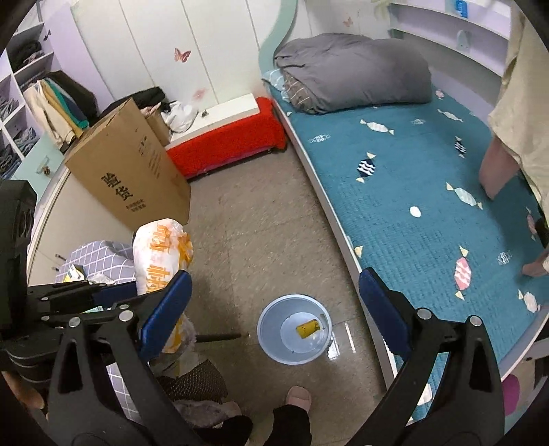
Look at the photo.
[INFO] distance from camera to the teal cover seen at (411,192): 24.0 inches
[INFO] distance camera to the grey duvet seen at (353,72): 31.6 inches
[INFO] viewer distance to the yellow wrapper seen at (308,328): 30.5 inches
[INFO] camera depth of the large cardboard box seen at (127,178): 36.8 inches
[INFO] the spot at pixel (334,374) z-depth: 26.4 inches
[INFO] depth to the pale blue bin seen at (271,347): 25.1 inches
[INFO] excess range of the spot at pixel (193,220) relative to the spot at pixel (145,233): 46.1 inches
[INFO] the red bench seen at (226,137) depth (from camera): 50.9 inches
